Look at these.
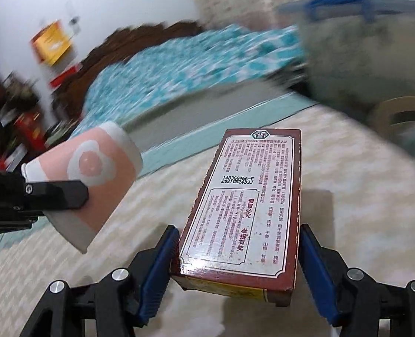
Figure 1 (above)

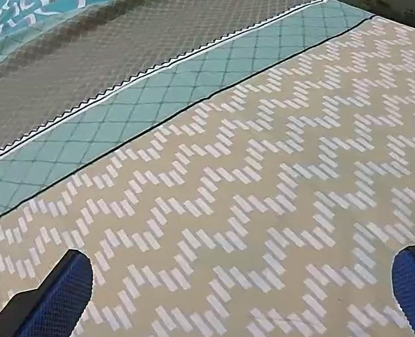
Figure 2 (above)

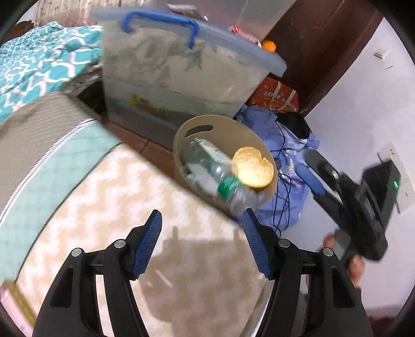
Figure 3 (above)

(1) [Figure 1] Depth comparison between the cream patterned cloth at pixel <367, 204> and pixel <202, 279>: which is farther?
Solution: the cream patterned cloth at pixel <367, 204>
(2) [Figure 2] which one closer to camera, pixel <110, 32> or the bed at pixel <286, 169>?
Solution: the bed at pixel <286, 169>
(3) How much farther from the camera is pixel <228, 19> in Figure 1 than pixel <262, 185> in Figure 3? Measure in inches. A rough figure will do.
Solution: 58 inches
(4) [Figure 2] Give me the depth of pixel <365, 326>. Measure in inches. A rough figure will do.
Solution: roughly 7 inches
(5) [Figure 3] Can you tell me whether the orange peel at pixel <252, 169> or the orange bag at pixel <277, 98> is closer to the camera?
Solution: the orange peel
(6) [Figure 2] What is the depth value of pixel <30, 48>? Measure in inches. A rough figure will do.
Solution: roughly 19 inches
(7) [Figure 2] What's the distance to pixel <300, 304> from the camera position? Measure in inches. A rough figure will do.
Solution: roughly 8 inches
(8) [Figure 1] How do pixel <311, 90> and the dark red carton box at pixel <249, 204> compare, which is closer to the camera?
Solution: the dark red carton box at pixel <249, 204>
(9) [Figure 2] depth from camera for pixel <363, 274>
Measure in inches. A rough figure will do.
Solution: roughly 8 inches
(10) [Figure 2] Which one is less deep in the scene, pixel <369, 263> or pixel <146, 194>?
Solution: pixel <369, 263>
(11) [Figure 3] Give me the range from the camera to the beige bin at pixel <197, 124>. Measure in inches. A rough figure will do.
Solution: roughly 12 inches
